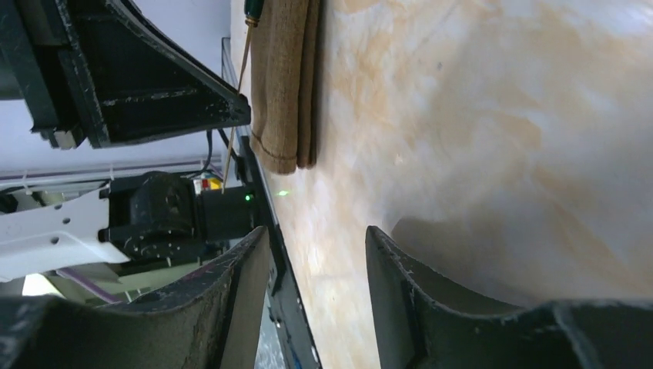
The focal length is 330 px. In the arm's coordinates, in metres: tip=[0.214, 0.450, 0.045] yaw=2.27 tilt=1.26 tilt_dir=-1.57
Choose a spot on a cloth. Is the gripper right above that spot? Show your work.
Cloth: pixel (284, 34)
Spot straight below the gripper: (374, 224)
Gap right in the picture ≈ -0.053 m
Gap up in the picture ≈ 0.093 m
Picture right, in the arm's axes = (cos(yaw), sin(yaw)) = (cos(2.27), sin(2.27)) = (-0.644, 0.765)
Picture up, in the arm's axes = (-sin(yaw), cos(yaw)) = (-0.765, -0.644)
Move = gap right × picture right + gap up × picture up = -0.053 × (-0.644, 0.765) + 0.093 × (-0.765, -0.644) = (-0.037, -0.100) m
New position = tip + move = (0.214, 0.450) + (-0.037, -0.100) = (0.177, 0.350) m
Length of the move = √((-0.037)² + (-0.100)²) = 0.107 m
Lined up (within 0.02 m)? 0.107 ≥ 0.02, so no
